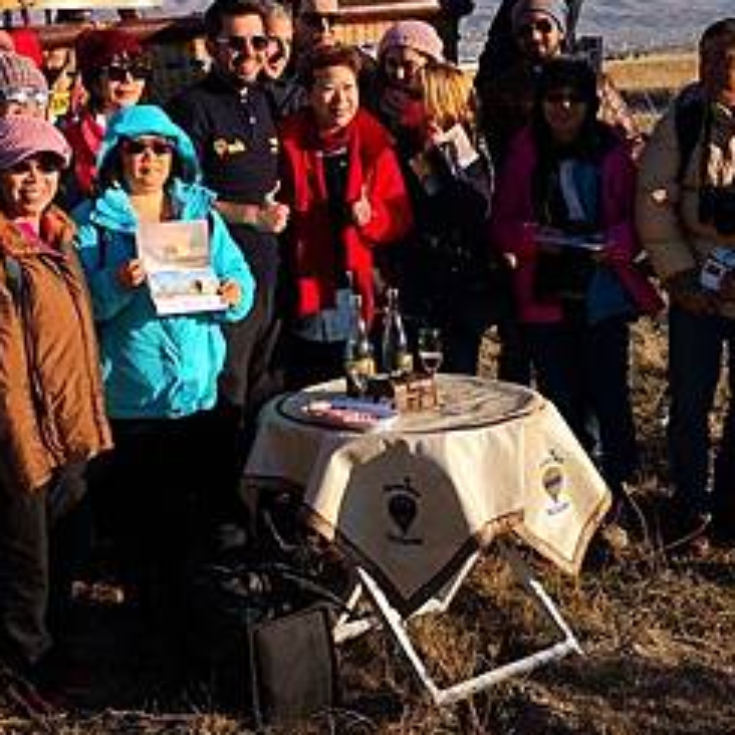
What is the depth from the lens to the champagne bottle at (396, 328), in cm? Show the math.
Opposite edges: (393, 288), (397, 376)
Real span across the view ≈ 32.4 cm
Apparent span = sqrt((397 - 393)^2 + (376 - 288)^2) = 88 px
Focal length ≈ 1230 px
Distance = focal length * real span / apparent span = 1230 * 32.4 / 88 = 452.9 cm
